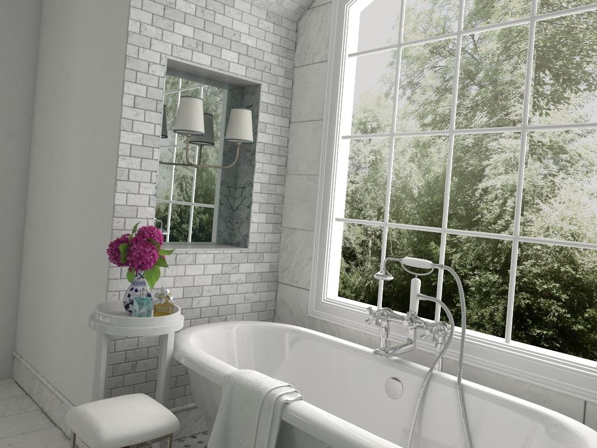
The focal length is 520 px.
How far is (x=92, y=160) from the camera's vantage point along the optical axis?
9.93 feet

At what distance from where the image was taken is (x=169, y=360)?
8.03ft

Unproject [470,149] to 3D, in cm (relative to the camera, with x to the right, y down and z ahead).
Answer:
(271, -84, 813)

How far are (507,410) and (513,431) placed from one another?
8cm

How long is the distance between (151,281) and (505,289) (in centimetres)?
633

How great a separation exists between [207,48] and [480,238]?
19.8 ft

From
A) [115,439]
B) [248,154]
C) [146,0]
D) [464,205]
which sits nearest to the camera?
[115,439]

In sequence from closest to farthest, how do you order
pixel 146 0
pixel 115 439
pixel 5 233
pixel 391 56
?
pixel 115 439 < pixel 146 0 < pixel 5 233 < pixel 391 56

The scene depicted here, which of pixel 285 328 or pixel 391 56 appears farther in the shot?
pixel 391 56

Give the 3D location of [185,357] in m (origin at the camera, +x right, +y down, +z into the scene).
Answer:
(-0.52, 0.72, 2.38)

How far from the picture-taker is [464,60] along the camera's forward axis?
27.2 ft

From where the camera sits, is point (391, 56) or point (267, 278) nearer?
point (267, 278)

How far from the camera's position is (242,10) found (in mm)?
3280

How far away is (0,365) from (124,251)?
6.99 ft

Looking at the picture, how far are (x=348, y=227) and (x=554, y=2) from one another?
497cm

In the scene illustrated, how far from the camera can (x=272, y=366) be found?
117 inches

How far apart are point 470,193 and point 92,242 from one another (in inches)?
253

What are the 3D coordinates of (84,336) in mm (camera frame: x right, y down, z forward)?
(-1230, 769, 2965)

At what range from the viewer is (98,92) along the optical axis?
9.89 feet

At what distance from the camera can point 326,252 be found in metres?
3.28

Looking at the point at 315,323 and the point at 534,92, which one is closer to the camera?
the point at 315,323

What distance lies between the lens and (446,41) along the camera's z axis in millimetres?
8547

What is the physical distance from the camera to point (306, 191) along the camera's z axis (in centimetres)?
344
